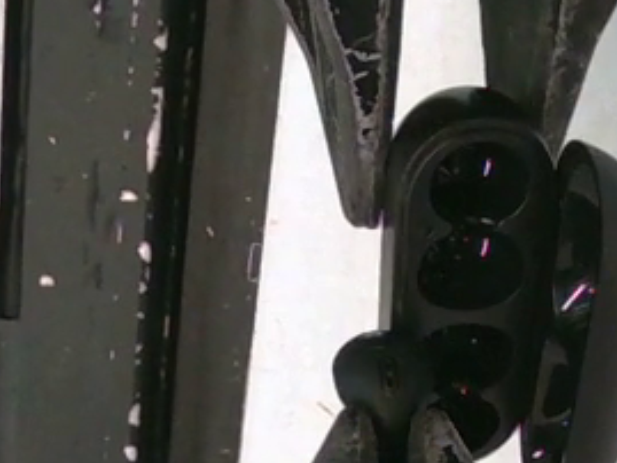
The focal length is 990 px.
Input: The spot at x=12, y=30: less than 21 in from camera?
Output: yes
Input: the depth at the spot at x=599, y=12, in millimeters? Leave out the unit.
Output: 137
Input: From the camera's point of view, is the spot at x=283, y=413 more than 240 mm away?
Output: yes
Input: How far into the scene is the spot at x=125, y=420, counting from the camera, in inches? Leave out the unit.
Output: 12.5
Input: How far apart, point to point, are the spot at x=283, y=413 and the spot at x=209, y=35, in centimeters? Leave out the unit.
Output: 11.7
